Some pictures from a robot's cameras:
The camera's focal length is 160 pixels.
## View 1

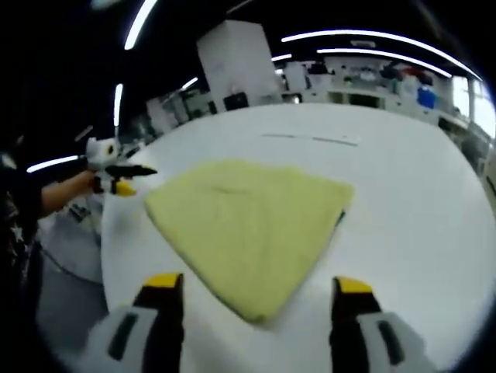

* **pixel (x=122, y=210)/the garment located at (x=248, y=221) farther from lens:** Pixel (x=122, y=210)
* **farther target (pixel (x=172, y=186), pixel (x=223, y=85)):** Pixel (x=223, y=85)
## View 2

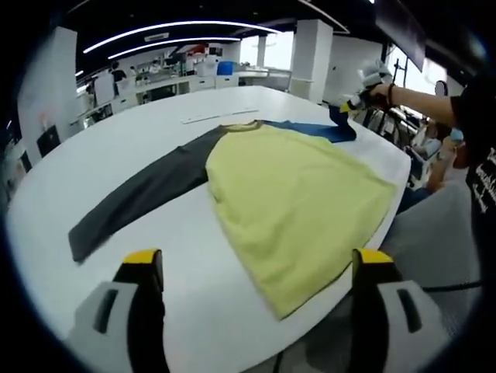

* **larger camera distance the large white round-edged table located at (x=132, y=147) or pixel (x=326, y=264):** The large white round-edged table located at (x=132, y=147)
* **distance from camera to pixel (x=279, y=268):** 16.9 centimetres
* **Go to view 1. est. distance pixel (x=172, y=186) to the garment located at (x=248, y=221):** 24.7 centimetres
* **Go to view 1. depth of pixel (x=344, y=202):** 18.7 centimetres
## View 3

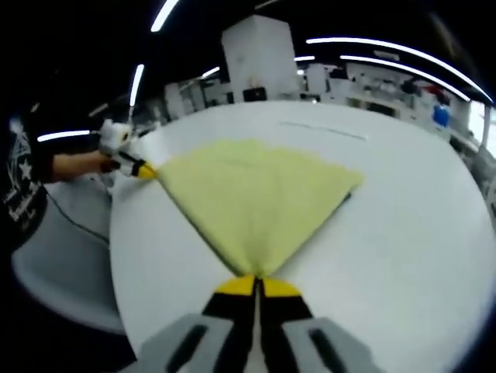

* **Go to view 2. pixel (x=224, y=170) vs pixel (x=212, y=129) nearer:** Pixel (x=224, y=170)
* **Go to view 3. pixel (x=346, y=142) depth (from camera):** 32.6 centimetres
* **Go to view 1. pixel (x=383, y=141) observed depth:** 30.9 centimetres
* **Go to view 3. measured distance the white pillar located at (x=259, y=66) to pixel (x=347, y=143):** 282.6 centimetres
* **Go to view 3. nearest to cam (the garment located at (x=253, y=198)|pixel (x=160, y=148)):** The garment located at (x=253, y=198)
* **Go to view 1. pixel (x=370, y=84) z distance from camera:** 246.3 centimetres
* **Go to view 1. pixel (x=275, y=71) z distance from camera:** 256.8 centimetres
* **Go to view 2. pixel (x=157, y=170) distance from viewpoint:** 28.5 centimetres
